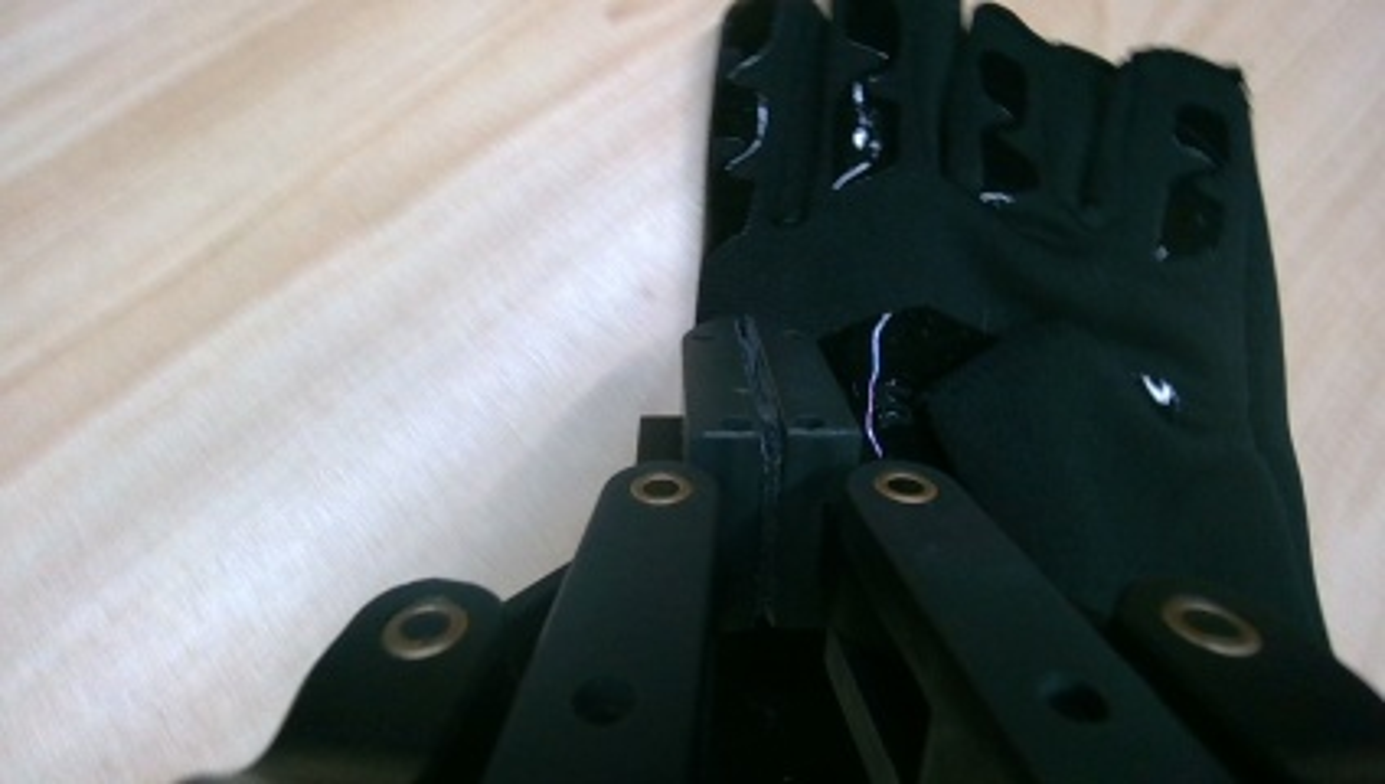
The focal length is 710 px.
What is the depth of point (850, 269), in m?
0.112
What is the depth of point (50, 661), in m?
0.100
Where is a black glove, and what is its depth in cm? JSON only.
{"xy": [988, 213], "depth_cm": 11.9}
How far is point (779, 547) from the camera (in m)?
0.086
